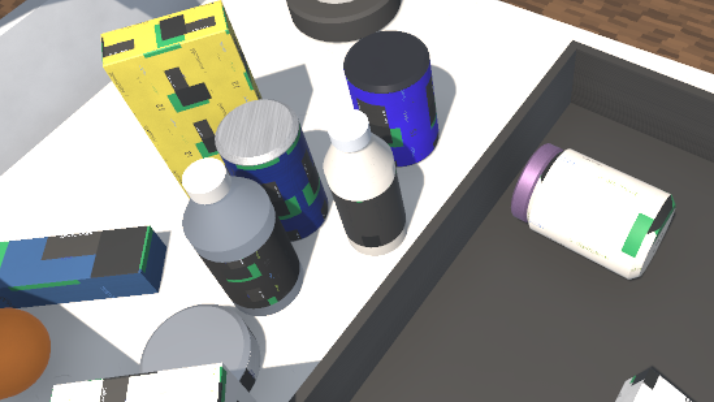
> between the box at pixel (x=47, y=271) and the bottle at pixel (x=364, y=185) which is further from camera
the box
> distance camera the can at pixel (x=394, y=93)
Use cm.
56.4cm
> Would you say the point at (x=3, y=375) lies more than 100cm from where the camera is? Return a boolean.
false
